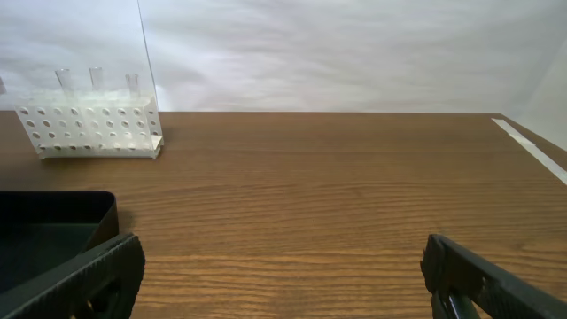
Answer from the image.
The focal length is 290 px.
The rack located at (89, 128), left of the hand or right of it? left
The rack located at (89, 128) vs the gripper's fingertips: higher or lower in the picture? higher
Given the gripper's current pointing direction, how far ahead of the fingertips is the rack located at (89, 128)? 30.0 cm
